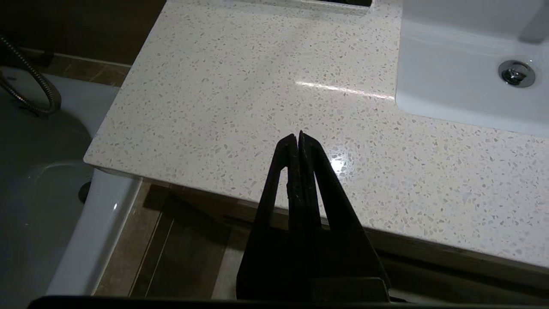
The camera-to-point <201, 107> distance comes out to 0.318 m.
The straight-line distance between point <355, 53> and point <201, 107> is 0.196 m.
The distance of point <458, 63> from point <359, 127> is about 0.304 m.
